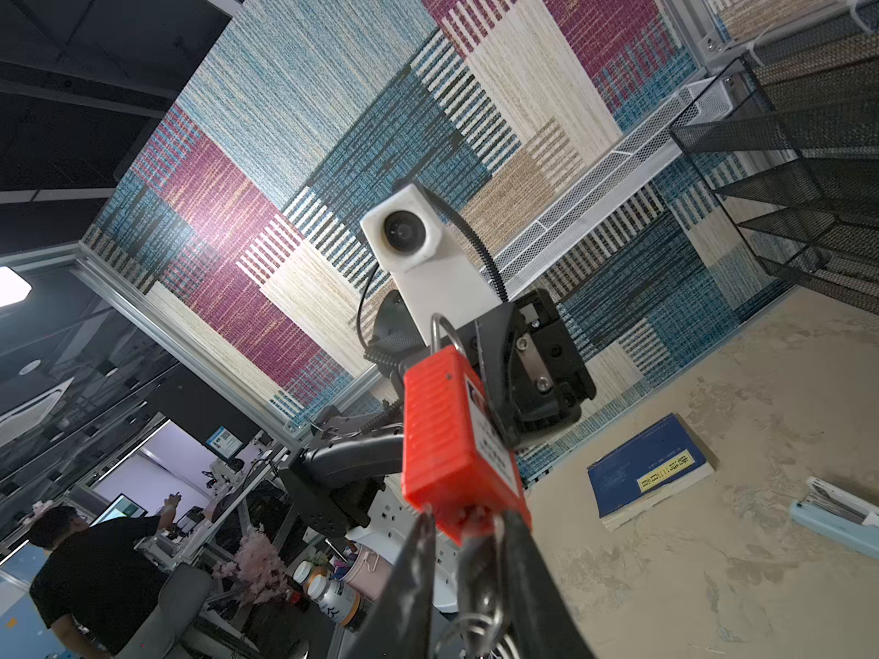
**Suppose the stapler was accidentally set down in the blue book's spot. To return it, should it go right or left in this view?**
Right.

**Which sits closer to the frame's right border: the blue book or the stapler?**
The stapler.

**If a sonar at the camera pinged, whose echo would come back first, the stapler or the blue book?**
The stapler.

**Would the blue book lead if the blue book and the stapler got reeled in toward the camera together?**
No.

